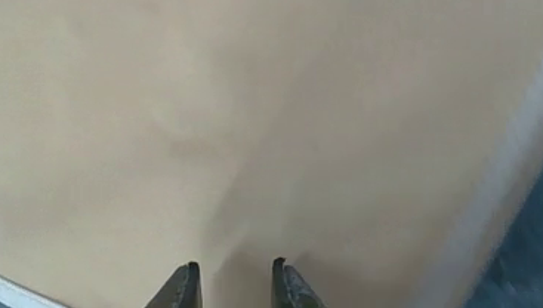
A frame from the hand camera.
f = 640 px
Prompt: what is distance of pixel (367, 40) to the camera
(in cm)
Response: 15.0 centimetres

Prompt: How far into the scene is pixel (222, 277), counting from the camera in cm?
Response: 16.2 centimetres

Prompt: I'd like to know the distance between pixel (222, 277) and pixel (352, 76). (in cm)
Response: 6.0 centimetres

